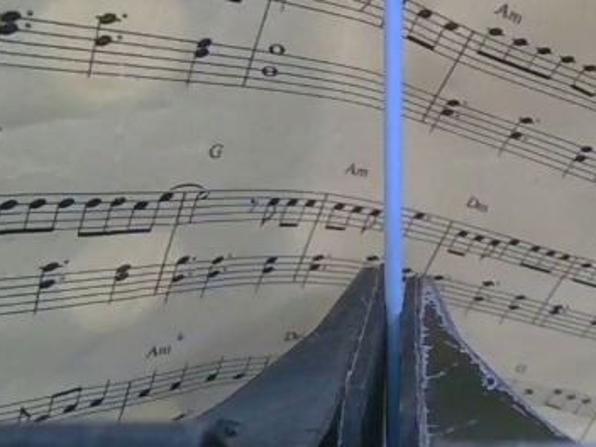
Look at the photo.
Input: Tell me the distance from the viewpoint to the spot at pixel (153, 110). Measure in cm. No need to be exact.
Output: 14 cm
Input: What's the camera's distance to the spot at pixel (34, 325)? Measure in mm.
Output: 156 mm
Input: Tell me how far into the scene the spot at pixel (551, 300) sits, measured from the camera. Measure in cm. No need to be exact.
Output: 17 cm
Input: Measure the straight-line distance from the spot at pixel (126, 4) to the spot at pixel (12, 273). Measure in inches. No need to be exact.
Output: 2 in
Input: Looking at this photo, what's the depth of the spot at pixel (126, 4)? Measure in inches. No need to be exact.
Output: 5 in
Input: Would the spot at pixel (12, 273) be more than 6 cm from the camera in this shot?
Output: yep
